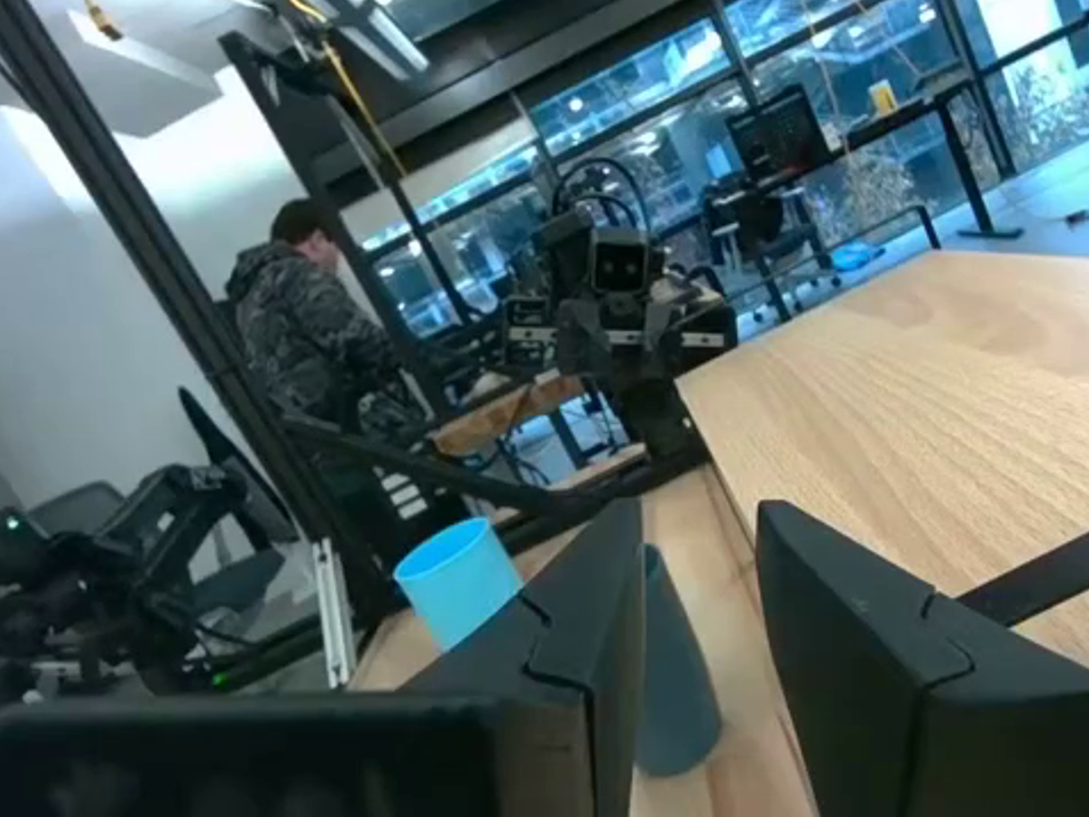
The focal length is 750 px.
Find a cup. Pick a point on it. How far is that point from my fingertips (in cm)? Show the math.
Where the fingertips would meet: at (721, 533), depth ≈ 10.9 cm
Cup: at (455, 576), depth ≈ 56.4 cm
Forward = object depth − fingertip depth = 56.4 − 10.9 = 45.5 cm
Right of the fingertips ≈ -15.8 cm
Down from the fingertips ≈ 11.0 cm
Straight-line distance = √(forward² + right² + down²) = √(45.5² + (-15.8)² + 11.0²) = 49.4 cm
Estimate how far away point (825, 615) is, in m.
0.082
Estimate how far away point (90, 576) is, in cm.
70.0
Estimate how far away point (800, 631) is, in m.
0.089
